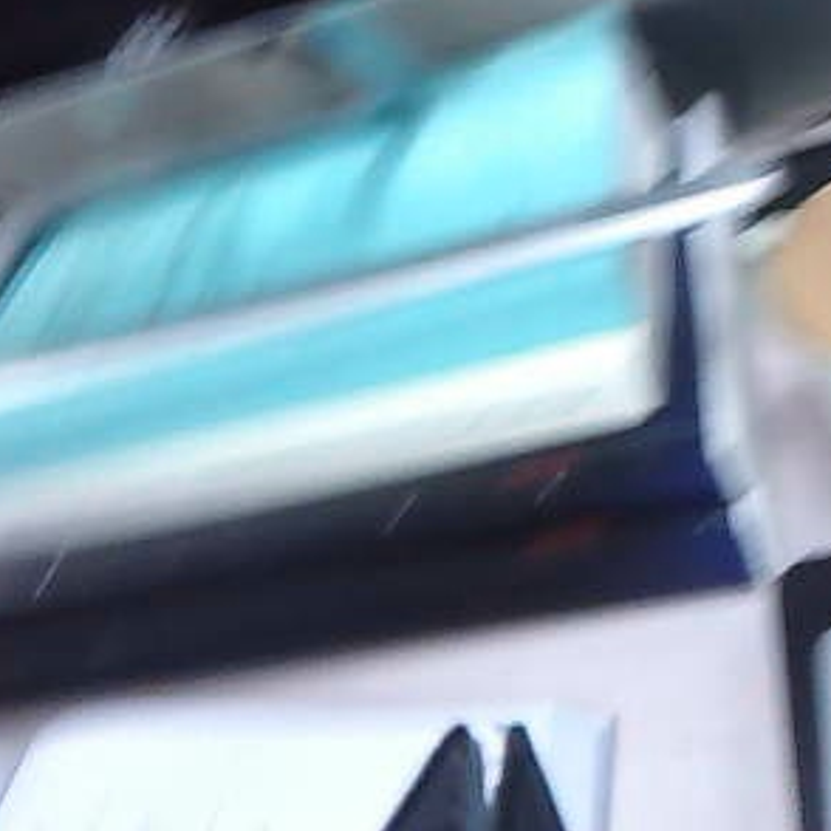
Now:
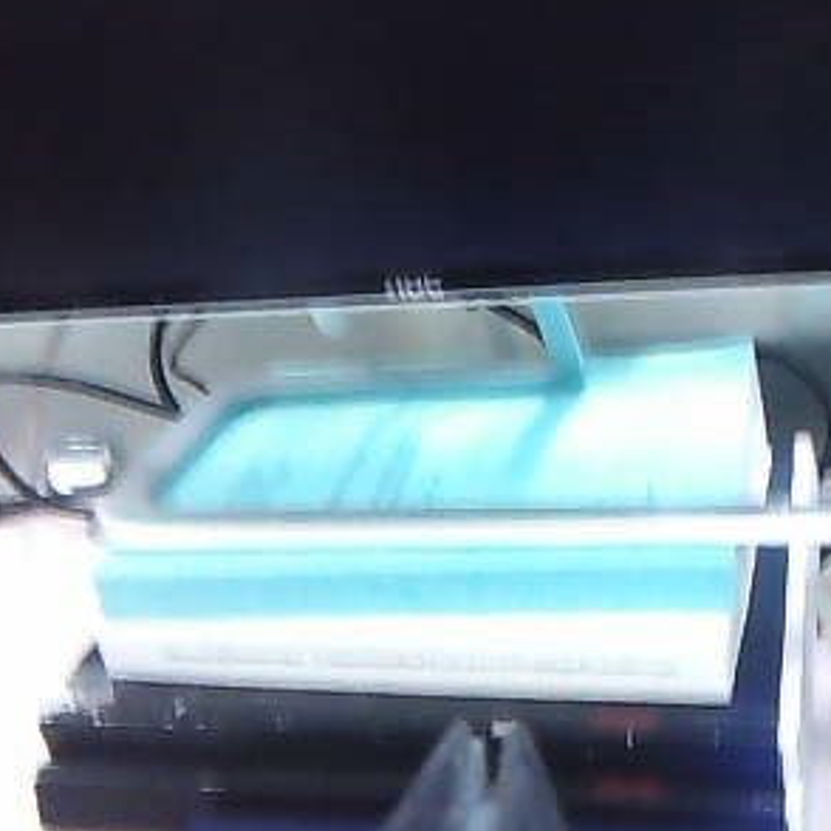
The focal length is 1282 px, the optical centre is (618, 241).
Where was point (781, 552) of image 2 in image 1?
[681, 238]
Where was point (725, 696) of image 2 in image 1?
[649, 414]
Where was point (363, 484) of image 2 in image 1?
[189, 280]
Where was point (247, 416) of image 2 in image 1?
[52, 236]
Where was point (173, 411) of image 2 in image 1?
hidden
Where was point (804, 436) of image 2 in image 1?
[690, 99]
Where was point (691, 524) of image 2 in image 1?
[562, 235]
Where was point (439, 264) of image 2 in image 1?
[183, 6]
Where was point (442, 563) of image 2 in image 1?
[291, 352]
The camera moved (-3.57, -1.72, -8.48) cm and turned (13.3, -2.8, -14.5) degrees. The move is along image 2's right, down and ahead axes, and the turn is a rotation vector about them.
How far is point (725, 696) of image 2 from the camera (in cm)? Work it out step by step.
Same point in image 1: (649, 414)
Lens distortion: small
With the camera's turn undone = (649, 414) rotated by (-13.3, 2.8, 14.5) degrees = (629, 741)
Shift in x = 629 - 725 = -96 px
Pixels from centre = 629 - 618 = 11 px
Depth = (focal length × move right - pixels from centre × move ahead) / shift = (1282 × (-3.57) - 11 × (-8.48)) / (-96) = (-4576.74 - (-93.28)) / (-96) = -4483.46 / (-96) = 46.7 cm
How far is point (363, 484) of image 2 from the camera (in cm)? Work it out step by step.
Same point in image 1: (189, 280)
Lens distortion: small
With the camera's turn undone = (189, 280) rotated by (-13.3, 2.8, 14.5) degrees = (214, 475)
Shift in x = 214 - 363 = -149 px
Pixels from centre = 214 - 618 = -404 px
Depth = (focal length × move right - pixels from centre × move ahead) / shift = (1282 × (-3.57) - (-404) × (-8.48)) / (-149) = (-4576.74 - 3425.92) / (-149) = -8002.66 / (-149) = 53.7 cm
